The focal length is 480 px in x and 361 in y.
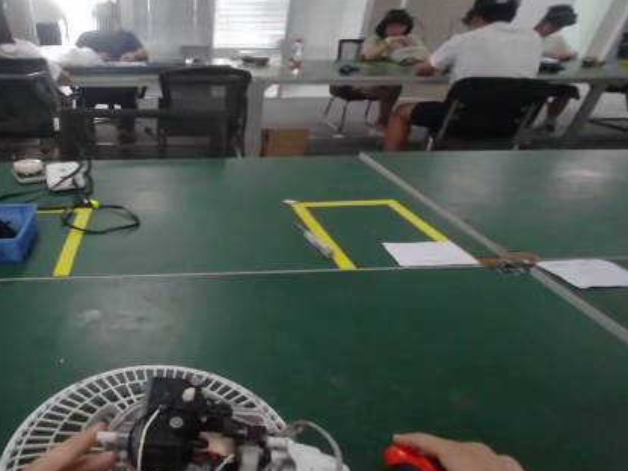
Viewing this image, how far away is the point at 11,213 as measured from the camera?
2.064ft

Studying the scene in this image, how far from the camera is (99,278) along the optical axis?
0.570 m

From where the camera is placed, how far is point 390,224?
2.694 feet

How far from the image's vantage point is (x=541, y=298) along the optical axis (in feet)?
2.157

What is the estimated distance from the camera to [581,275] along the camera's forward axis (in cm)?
73.1

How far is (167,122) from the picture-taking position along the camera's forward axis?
2.704 meters

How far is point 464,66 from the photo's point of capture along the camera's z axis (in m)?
2.581

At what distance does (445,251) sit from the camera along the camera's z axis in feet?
2.480
